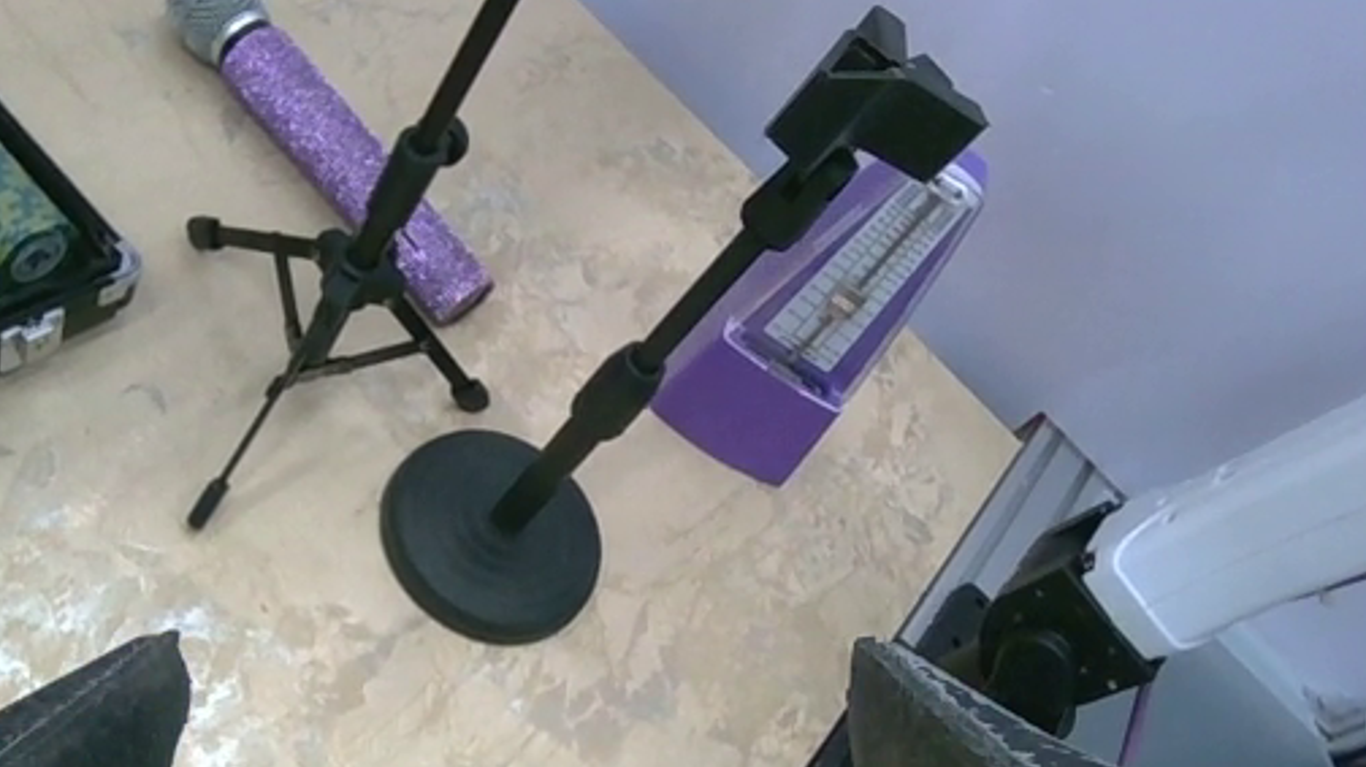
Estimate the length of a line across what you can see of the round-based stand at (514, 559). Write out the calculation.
Actual span: about 10.6 cm
Opposite edges: (405, 465), (577, 614)
Apparent span = sqrt((577 - 405)^2 + (614 - 465)^2) = 228 px
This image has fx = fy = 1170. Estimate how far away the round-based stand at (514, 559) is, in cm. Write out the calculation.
Depth = focal length * actual span / apparent span = 1170 * 10.6 / 228 = 54.4 cm
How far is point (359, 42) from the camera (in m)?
0.708
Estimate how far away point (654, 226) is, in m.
0.747
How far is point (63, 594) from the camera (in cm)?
45.2
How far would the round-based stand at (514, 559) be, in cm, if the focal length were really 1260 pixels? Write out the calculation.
Depth = focal length * actual span / apparent span = 1260 * 10.6 / 228 = 58.6 cm
